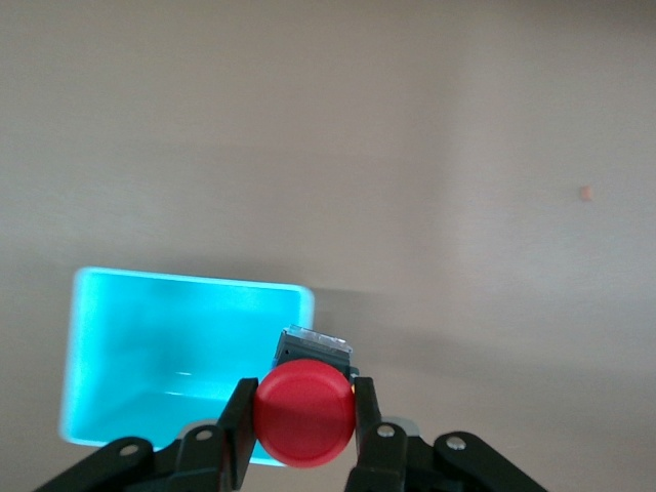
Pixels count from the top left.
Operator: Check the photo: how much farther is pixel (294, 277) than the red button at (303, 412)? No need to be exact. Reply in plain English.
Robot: About 17 centimeters further away.
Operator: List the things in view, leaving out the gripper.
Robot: blue bin, round red object, dark block with clear top, small pinkish spot
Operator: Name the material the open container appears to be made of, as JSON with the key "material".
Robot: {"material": "plastic"}
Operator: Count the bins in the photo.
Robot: one bin
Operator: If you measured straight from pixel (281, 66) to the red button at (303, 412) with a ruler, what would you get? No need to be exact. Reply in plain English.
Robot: Looks like 26 centimeters.
